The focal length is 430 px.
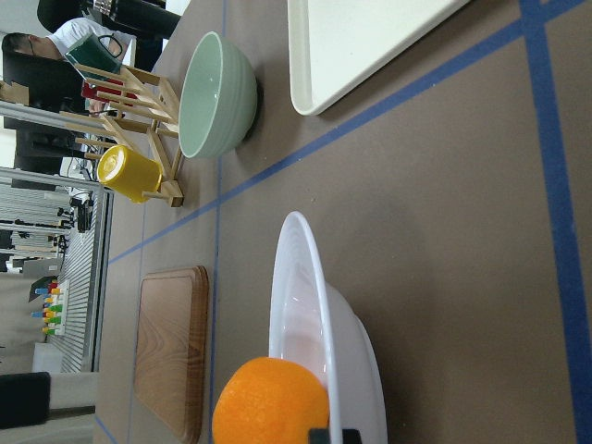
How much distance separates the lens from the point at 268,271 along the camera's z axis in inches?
15.95

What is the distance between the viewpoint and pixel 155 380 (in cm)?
62.9

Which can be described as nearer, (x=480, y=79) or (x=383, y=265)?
(x=480, y=79)

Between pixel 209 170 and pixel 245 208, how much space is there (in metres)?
0.138

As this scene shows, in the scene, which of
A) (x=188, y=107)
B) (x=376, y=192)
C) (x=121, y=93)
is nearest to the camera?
(x=376, y=192)

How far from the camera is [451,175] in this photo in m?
0.238

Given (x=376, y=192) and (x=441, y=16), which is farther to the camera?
(x=376, y=192)

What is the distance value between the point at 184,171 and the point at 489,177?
535 millimetres

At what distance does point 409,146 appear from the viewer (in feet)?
0.879

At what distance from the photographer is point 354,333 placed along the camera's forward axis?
18.8cm

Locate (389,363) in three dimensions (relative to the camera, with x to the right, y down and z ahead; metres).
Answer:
(0.056, 0.086, 0.257)

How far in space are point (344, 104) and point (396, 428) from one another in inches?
8.98

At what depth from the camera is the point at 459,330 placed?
0.221m

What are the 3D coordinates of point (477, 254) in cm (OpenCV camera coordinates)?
(9.3, 1.7, 21.8)

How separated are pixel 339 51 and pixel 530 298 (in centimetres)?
23.5

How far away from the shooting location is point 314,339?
261 millimetres

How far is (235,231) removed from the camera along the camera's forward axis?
0.482 metres

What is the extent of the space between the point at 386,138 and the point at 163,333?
478mm

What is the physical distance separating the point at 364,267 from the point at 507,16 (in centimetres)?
16.6

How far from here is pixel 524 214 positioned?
20.0 cm

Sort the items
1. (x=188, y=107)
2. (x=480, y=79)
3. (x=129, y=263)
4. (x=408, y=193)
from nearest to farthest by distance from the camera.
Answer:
1. (x=480, y=79)
2. (x=408, y=193)
3. (x=188, y=107)
4. (x=129, y=263)

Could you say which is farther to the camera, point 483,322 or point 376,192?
point 376,192

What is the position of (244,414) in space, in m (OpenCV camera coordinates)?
(-0.026, 0.096, 0.211)
